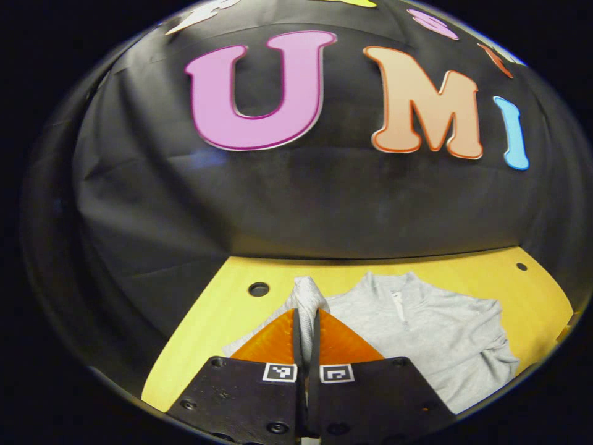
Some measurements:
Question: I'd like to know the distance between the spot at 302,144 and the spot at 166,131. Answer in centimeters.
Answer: around 31.1 cm

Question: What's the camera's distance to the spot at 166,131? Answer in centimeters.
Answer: around 32.7 cm

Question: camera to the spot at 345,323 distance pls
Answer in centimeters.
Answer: around 31.0 cm

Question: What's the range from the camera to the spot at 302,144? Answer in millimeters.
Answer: around 348 mm

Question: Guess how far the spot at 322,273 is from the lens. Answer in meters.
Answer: around 0.467 m

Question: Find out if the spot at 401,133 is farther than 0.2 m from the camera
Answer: yes

